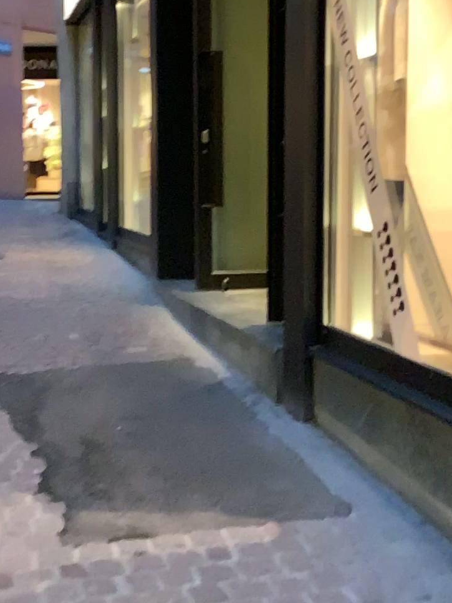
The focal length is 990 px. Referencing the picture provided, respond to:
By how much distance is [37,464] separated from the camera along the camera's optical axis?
349 centimetres

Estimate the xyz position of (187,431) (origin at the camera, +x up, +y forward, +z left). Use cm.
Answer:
(-50, 384, 15)

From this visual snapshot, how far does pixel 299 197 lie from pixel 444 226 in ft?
2.40

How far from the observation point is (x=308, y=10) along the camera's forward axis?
3863 mm

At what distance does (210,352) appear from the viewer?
15.5ft

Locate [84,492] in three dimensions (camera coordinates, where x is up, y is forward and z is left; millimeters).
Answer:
(-624, 3261, 464)

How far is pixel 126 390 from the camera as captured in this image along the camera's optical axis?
4.26 meters

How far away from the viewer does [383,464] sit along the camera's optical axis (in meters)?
3.38

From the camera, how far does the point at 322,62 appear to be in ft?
12.8

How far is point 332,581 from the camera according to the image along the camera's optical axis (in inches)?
105

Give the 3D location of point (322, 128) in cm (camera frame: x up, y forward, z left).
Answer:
(70, 397, -39)

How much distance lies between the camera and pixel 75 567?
275cm

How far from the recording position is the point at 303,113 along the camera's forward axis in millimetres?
3945
